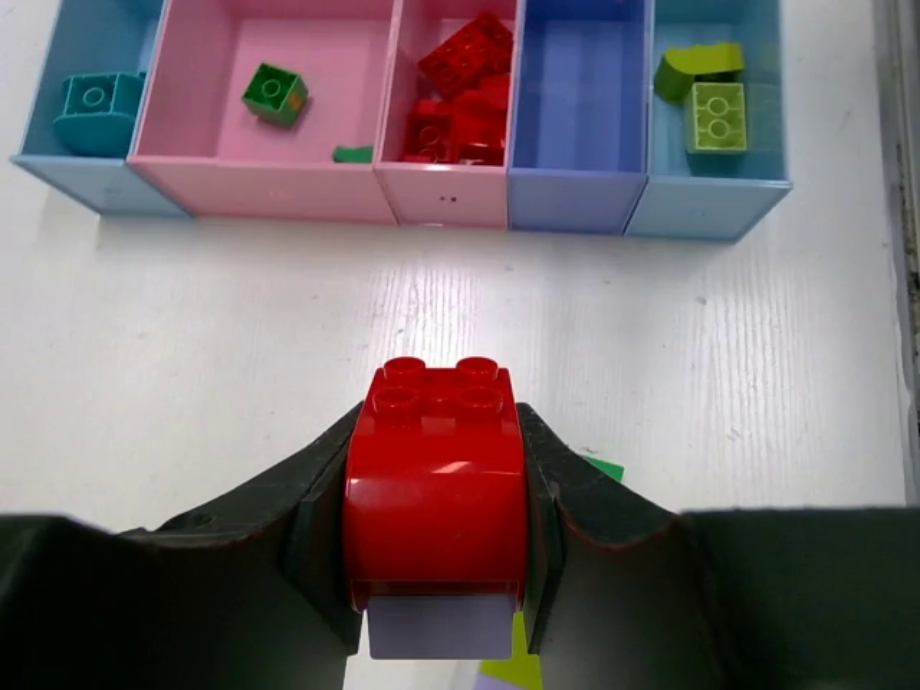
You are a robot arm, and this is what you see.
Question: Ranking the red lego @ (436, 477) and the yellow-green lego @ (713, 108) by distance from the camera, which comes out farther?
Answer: The yellow-green lego lies farther out.

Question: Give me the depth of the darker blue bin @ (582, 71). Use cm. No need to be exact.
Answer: Its depth is about 39cm.

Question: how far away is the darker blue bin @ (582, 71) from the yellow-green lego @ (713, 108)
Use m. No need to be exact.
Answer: Straight line: 0.09m.

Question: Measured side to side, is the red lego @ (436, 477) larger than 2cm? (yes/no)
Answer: yes

